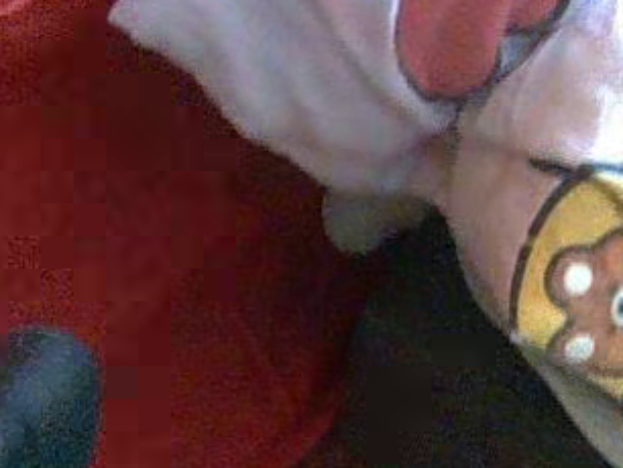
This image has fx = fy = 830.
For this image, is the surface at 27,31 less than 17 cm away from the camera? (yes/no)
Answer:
no
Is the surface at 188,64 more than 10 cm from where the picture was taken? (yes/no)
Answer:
yes
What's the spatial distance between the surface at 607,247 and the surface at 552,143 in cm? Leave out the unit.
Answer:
3.7
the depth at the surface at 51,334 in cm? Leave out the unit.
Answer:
9.2
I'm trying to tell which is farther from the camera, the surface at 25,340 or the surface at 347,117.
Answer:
surface at 347,117
